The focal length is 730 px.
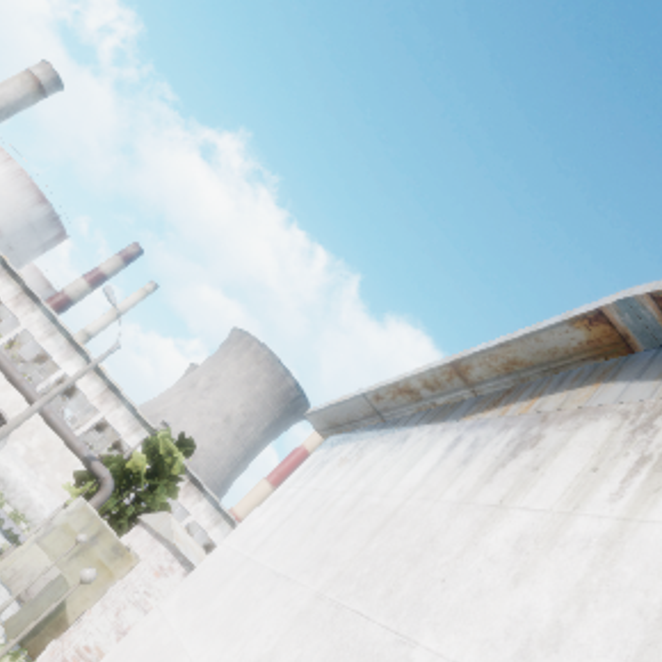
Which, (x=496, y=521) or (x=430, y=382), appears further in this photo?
(x=430, y=382)

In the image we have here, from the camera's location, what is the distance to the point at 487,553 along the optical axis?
601 cm

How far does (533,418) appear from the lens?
7619 mm

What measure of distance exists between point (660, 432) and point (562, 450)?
1131 millimetres

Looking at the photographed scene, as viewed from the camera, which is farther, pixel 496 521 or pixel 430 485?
pixel 430 485

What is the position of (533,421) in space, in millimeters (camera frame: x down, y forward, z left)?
(926, 7567, -2168)

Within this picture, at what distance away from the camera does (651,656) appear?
3.82 metres

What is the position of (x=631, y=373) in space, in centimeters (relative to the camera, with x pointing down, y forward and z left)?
(39, 677, -291)

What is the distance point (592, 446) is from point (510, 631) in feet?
6.27

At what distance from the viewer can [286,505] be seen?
12.1 metres

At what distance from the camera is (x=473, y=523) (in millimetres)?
6633

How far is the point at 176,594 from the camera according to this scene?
12.4 metres

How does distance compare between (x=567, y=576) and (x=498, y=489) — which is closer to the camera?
(x=567, y=576)

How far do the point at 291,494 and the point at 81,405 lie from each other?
60308 mm

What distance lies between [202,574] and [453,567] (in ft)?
23.3

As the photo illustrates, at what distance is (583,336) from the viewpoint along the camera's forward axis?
747 cm

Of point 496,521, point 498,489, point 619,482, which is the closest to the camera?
point 619,482

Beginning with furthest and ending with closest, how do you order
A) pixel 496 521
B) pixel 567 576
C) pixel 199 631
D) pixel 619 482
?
pixel 199 631, pixel 496 521, pixel 619 482, pixel 567 576

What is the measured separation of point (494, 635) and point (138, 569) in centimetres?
2125

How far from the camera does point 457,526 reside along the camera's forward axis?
6.84 meters

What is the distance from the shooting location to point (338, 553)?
8543mm

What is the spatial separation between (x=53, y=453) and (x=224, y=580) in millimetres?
45900

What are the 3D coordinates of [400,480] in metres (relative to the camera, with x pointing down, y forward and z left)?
(1.80, 9.08, -0.92)
